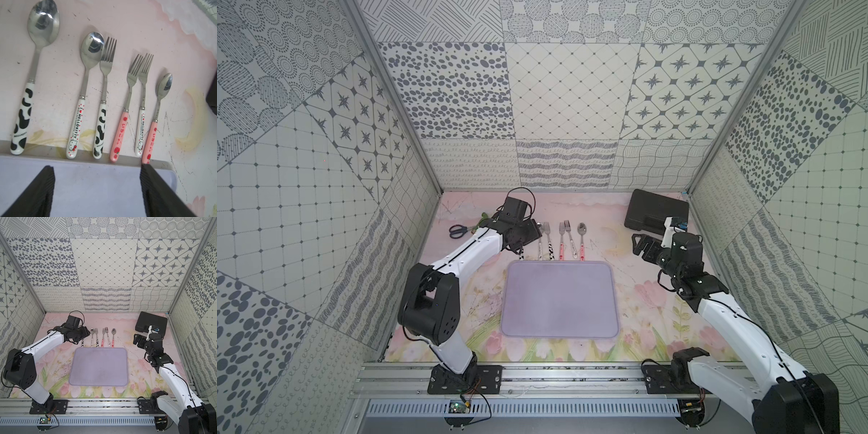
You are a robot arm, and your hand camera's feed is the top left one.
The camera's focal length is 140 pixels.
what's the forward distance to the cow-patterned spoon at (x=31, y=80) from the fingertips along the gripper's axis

4.3 in

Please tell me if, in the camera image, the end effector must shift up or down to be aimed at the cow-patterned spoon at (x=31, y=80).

up

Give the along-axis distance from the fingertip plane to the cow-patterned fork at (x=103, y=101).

5.5 in

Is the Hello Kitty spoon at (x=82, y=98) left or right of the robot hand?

left

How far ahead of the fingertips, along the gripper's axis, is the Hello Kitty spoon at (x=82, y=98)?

4.9 in

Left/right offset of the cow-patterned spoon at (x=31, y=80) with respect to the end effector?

3.4 in to the left

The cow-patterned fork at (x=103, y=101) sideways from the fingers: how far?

0.4 in to the right

